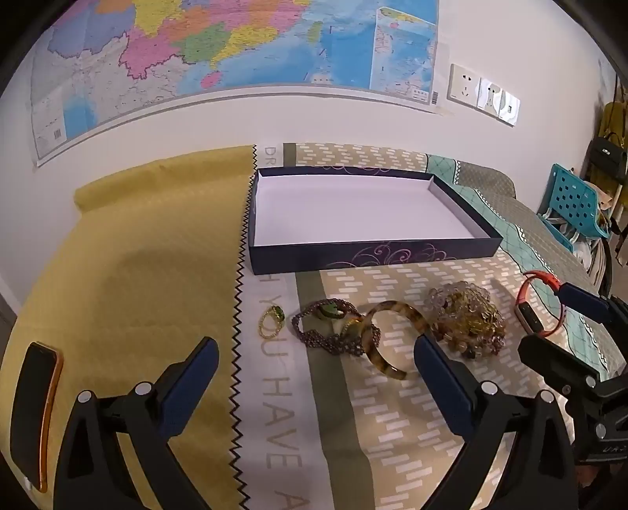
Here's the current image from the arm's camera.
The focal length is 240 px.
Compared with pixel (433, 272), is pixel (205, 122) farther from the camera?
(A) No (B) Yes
B
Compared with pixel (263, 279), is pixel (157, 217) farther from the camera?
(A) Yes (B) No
A
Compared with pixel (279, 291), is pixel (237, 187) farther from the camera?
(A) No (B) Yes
B
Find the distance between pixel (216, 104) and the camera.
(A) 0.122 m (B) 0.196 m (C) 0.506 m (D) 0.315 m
D
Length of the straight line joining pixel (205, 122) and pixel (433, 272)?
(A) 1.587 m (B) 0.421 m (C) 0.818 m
B
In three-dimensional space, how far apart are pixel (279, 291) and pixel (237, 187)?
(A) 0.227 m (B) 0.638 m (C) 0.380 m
A
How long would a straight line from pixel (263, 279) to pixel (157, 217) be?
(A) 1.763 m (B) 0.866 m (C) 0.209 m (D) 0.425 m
C
